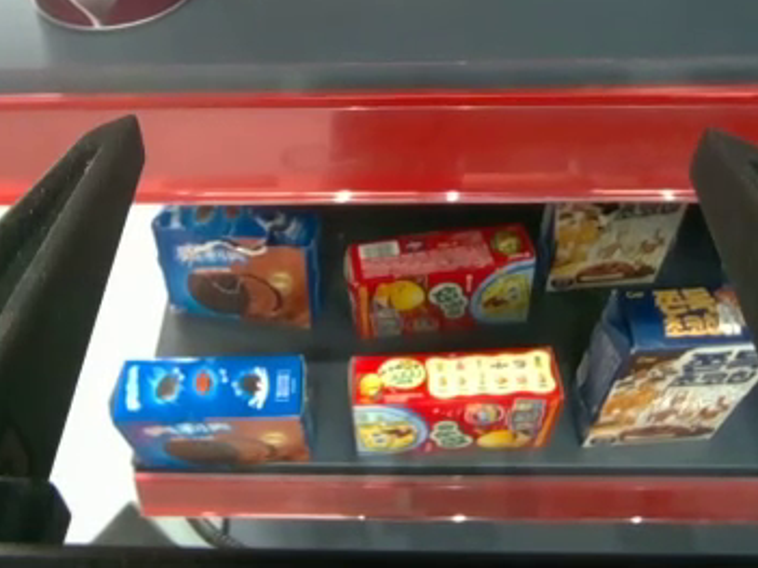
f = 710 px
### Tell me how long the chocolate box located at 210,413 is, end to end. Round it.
Around 13 cm, longest side.

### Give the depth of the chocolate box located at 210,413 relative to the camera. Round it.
46 cm or so.

